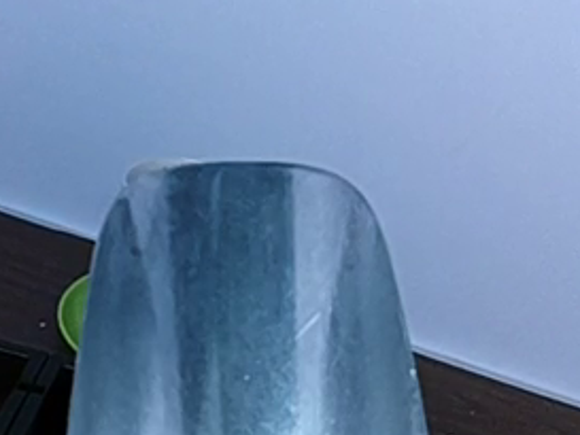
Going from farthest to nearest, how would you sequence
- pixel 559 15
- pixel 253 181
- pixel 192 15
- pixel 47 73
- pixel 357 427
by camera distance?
1. pixel 47 73
2. pixel 192 15
3. pixel 559 15
4. pixel 253 181
5. pixel 357 427

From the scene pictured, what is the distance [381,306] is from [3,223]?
607mm

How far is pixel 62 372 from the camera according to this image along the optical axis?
1.336 feet

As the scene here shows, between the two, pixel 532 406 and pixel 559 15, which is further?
pixel 532 406

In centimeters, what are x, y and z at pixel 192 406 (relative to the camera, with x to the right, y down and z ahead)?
(-1.8, 3.5, 13.1)

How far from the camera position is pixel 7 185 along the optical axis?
2.308 feet

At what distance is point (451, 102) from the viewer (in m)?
0.571

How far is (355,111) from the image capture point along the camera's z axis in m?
0.592

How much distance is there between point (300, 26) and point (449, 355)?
1.063ft

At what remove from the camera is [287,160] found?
2.045 feet

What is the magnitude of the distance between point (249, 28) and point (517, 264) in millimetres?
303

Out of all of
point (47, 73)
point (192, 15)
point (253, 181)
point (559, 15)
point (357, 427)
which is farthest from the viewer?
point (47, 73)

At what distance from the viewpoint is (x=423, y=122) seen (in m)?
0.582

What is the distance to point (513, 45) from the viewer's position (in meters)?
0.540

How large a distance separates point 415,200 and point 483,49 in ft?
0.465

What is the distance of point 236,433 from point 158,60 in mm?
527

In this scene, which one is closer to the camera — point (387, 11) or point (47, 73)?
point (387, 11)

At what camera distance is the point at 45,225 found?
0.681 m

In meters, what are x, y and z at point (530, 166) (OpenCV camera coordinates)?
(0.198, -0.044, 0.575)

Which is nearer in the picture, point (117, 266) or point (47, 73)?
point (117, 266)

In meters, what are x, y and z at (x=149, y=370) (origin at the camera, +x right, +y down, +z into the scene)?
(-0.026, 0.028, 0.131)

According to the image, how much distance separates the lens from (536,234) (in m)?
0.596

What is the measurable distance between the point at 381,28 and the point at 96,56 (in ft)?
0.833
